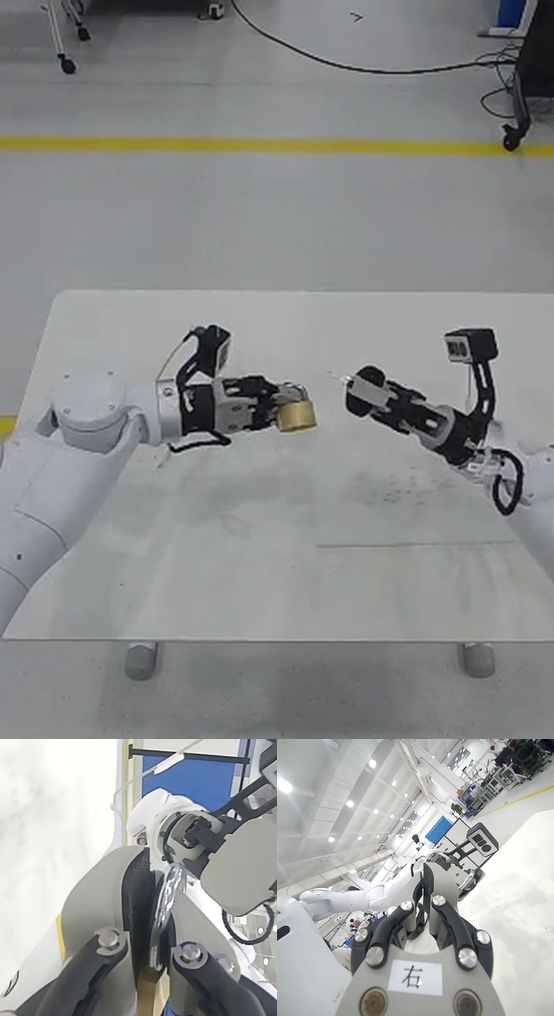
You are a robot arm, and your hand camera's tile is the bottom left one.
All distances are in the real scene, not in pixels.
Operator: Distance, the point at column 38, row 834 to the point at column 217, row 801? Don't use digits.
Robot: Three thousand one hundred thirty-two millimetres
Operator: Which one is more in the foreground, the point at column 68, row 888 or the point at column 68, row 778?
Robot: The point at column 68, row 778
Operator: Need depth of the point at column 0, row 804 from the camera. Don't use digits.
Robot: Three hundred two millimetres
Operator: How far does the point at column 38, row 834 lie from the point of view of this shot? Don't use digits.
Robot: Three hundred eighty-three millimetres
